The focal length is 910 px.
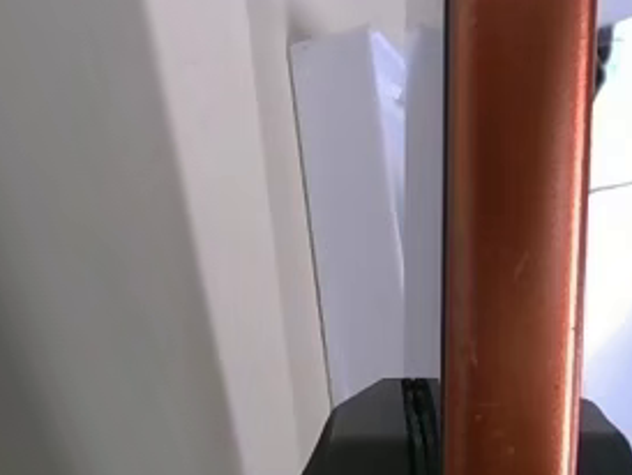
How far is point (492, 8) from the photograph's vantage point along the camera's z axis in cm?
6.2

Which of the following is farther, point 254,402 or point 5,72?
point 254,402

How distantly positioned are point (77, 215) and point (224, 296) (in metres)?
0.045

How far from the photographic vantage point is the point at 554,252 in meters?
0.060

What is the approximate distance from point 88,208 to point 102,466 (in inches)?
1.43

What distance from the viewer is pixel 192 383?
149 mm

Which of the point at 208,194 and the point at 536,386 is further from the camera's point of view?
the point at 208,194

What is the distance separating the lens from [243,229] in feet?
0.596

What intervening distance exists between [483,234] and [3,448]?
69 millimetres

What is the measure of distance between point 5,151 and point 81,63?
0.086 ft

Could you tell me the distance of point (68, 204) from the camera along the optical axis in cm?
12.6

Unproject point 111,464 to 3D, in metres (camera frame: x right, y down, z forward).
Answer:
(-0.027, 0.031, 0.122)

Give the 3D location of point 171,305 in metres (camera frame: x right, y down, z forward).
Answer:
(-0.023, 0.011, 0.148)

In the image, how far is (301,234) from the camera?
8.45 inches

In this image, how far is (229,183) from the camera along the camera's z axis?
0.589ft

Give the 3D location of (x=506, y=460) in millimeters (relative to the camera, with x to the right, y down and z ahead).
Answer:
(13, 15, 60)

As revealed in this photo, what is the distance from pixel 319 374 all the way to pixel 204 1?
0.283 ft

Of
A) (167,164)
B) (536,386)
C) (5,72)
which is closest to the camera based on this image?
(536,386)

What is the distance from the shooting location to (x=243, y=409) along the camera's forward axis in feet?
0.545

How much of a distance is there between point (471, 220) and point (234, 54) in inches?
5.52

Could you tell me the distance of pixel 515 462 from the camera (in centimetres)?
6.0

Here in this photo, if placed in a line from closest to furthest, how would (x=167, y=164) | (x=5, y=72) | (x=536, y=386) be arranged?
(x=536, y=386), (x=5, y=72), (x=167, y=164)

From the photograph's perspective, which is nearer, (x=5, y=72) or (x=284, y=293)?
(x=5, y=72)
